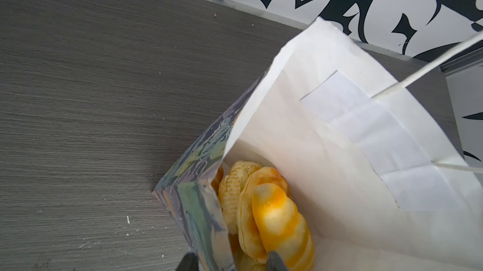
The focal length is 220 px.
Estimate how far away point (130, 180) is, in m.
0.31
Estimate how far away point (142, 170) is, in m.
0.32
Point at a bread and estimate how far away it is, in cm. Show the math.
Position in the image: (286, 237)
Opposite edges: (260, 236), (305, 220)
Apparent size = √((305 - 260)² + (236 - 220)²) = 48 px
Actual size ≈ 4.5 cm
Distance from the camera = focal length × actual size / apparent size = 220 × 4.5 / 48 = 20.6 cm
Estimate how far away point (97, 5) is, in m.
0.34
